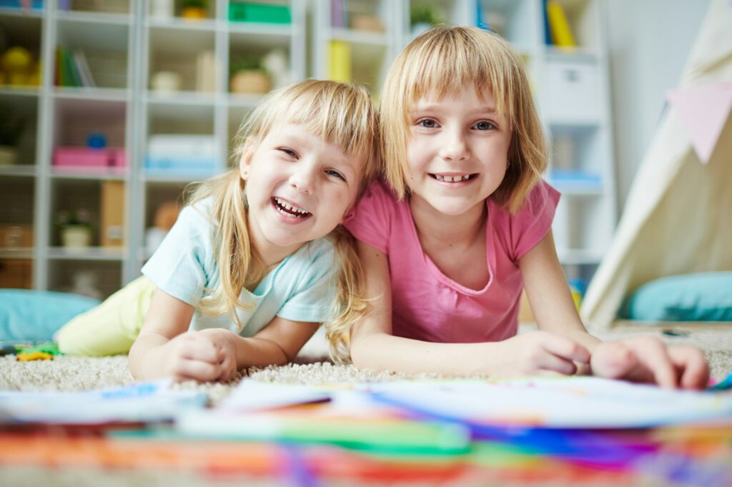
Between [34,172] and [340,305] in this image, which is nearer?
[340,305]

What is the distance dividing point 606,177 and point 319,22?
157 cm

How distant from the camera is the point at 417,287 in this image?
2.94 ft

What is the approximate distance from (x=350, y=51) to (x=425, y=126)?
2.00 m

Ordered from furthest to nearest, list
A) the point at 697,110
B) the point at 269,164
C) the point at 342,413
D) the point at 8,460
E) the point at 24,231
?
the point at 24,231
the point at 697,110
the point at 269,164
the point at 342,413
the point at 8,460

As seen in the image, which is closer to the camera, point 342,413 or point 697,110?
point 342,413

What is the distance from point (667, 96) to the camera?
1601 millimetres

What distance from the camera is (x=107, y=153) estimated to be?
2377 mm

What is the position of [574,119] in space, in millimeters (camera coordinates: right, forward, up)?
(1025, 2695, 610)

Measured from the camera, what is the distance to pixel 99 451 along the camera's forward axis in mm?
316

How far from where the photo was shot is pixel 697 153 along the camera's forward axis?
5.28 feet

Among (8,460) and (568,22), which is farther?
(568,22)

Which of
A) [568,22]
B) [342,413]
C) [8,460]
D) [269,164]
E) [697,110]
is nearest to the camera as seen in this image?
[8,460]

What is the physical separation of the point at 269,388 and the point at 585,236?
8.80ft

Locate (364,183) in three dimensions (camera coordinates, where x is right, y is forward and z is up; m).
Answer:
(0.00, 0.88, 0.10)

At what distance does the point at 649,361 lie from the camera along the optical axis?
1.62ft

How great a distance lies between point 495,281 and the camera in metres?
0.89

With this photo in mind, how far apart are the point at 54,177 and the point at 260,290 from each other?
1.92 metres

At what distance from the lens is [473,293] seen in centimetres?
88

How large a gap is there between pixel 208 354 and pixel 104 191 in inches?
81.4

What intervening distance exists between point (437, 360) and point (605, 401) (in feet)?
0.87

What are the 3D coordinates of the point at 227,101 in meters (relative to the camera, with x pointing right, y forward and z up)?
(-0.62, 2.46, 0.64)

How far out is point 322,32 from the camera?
2.51m
